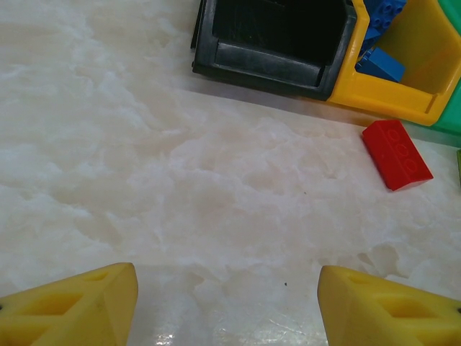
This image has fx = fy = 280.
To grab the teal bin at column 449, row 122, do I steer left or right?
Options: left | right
right
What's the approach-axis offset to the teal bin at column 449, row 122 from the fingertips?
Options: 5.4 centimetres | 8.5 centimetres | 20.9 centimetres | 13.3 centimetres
20.9 centimetres
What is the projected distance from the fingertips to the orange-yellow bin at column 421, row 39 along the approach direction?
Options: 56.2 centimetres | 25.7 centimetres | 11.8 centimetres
25.7 centimetres
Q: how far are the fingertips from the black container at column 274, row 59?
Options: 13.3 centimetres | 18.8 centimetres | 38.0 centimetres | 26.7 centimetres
18.8 centimetres
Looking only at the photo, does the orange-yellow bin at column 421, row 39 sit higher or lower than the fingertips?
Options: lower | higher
higher
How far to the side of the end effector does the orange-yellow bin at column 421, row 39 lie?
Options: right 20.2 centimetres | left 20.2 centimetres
right 20.2 centimetres
